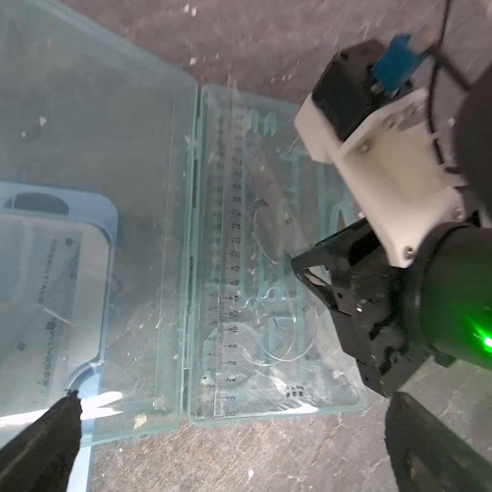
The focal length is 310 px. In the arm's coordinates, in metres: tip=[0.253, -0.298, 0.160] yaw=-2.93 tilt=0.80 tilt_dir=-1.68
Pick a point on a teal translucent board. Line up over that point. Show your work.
Teal translucent board: at (63, 289)
Spot straight below the gripper: (172, 369)
Error right in the picture ≈ -0.074 m
Error up in the picture ≈ 0.049 m
Picture right, in the arm's axes = (cos(yaw), sin(yaw)) = (cos(-2.93), sin(-2.93)) = (-0.978, -0.210)
Picture up, in the arm's axes = (-sin(yaw), cos(yaw)) = (0.210, -0.978)
Move = error right * picture right + error up * picture up = -0.074 * (-0.978, -0.210) + 0.049 * (0.210, -0.978) = (0.083, -0.032) m
Goal = tip + move = (0.253, -0.298) + (0.083, -0.032) = (0.336, -0.330) m
Length of the move = sqrt(0.083^2 + (-0.032)^2) = 0.089 m
Lined up before moving (within 0.02 m)? 0.089 >= 0.02, so no
